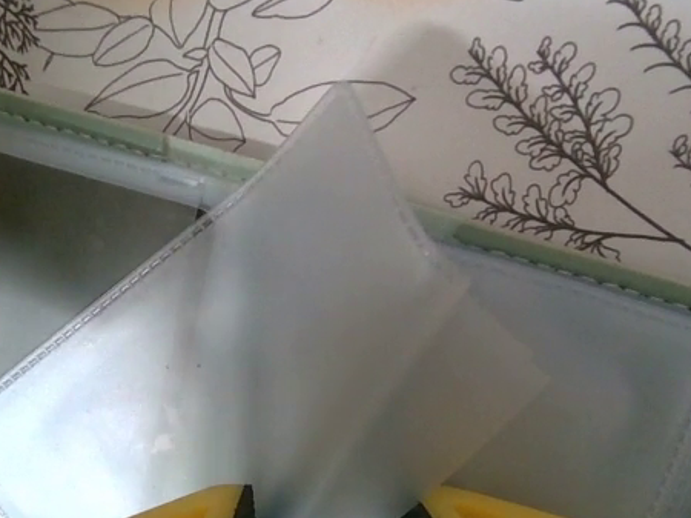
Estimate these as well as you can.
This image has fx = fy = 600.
**Question:** Find the depth of the surface at x=390, y=414.
[A] 3.2 inches
[B] 5.2 inches
**Answer:** [A]

**Question:** Find the depth of the surface at x=177, y=477.
[A] 7.2 inches
[B] 3.6 inches
[C] 14.4 inches
**Answer:** [B]

**Question:** Find the depth of the surface at x=317, y=283.
[A] 3.2 inches
[B] 1.8 inches
**Answer:** [A]

